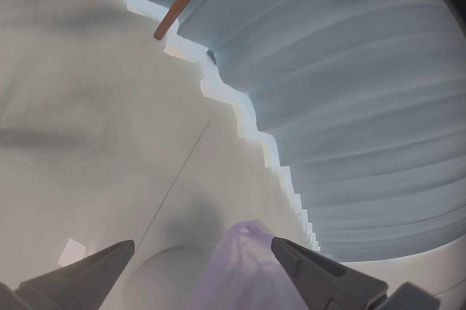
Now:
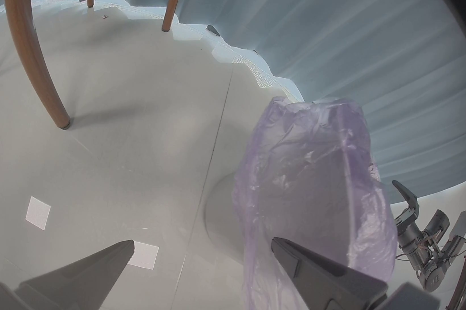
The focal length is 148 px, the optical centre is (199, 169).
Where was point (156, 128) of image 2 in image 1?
[86, 174]
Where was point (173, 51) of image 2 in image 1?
[153, 67]
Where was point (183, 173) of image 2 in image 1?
[108, 242]
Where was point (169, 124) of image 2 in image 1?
[106, 173]
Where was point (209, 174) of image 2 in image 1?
[142, 247]
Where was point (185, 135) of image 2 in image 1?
[124, 192]
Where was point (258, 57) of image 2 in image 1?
[249, 102]
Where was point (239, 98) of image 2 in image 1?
[210, 150]
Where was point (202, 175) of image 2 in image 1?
hidden
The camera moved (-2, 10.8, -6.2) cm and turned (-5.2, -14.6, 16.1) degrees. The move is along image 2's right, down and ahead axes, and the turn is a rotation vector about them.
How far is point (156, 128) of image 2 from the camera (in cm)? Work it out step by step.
Same point in image 1: (86, 174)
Lens distortion: too large to triangulate
Depth ≈ 28.0 cm
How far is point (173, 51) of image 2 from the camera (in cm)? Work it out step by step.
Same point in image 1: (153, 67)
Lens distortion: too large to triangulate
Depth ≈ 35.0 cm
